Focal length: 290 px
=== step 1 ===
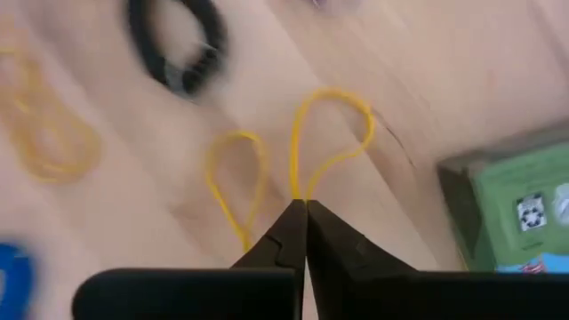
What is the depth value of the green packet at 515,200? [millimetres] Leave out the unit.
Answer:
104
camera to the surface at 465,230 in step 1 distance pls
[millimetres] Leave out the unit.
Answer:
123
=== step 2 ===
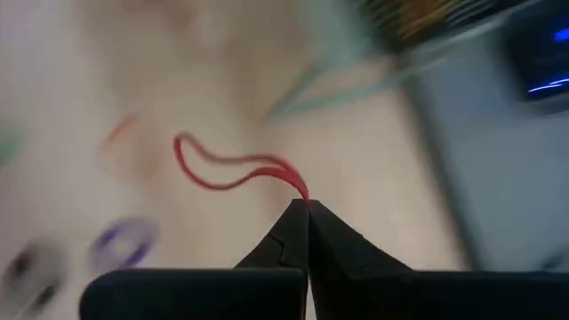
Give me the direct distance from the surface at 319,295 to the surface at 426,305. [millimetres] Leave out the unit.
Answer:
48
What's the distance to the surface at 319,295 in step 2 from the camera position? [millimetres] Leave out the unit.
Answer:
79
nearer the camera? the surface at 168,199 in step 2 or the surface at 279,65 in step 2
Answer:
surface at 168,199 in step 2
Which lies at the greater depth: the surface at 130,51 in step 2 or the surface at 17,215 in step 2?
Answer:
surface at 130,51 in step 2
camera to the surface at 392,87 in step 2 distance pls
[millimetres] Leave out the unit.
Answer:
467
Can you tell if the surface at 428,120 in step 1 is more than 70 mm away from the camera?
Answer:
Yep.
